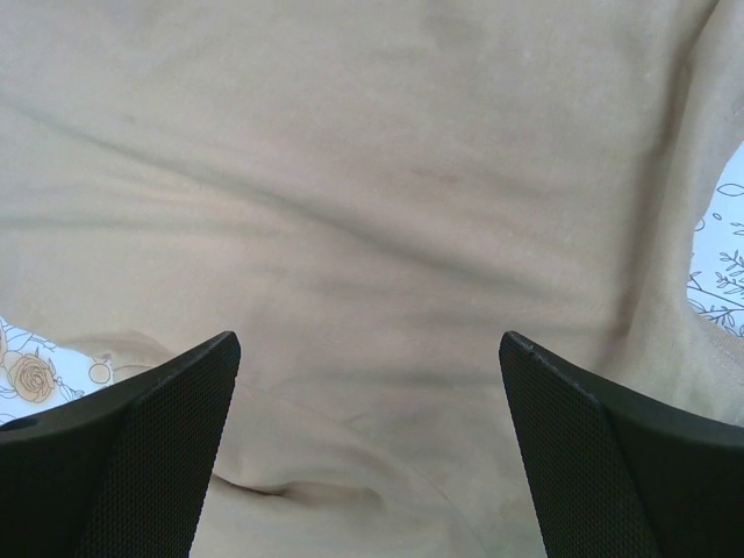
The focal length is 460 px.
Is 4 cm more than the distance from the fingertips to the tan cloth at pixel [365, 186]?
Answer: no
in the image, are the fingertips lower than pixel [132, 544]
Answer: no
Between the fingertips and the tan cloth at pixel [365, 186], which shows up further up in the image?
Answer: the tan cloth at pixel [365, 186]
